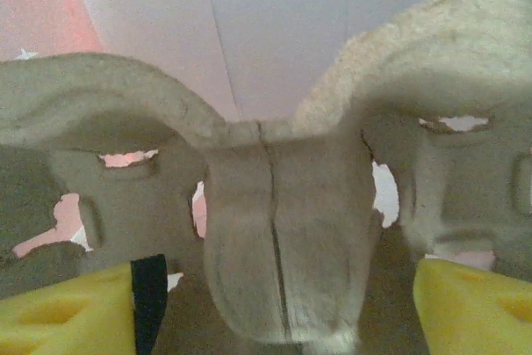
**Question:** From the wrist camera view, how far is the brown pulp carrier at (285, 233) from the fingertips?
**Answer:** 3.0 cm away.

